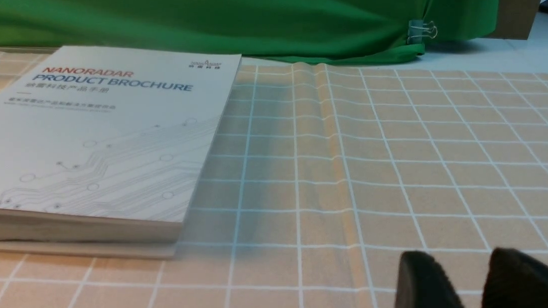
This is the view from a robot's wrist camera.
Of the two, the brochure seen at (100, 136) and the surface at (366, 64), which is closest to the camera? The brochure seen at (100, 136).
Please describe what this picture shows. A stack of printed booklets with a white cover lies on a surface with a checked covering, with green fabric behind it and dark gripper tips at the lower right edge.
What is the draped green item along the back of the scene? It is a piece of green fabric.
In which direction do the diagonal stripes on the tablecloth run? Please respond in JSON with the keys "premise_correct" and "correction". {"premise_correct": false, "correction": "The surface covering does not have diagonal stripes; it has a grid of pale lines."}
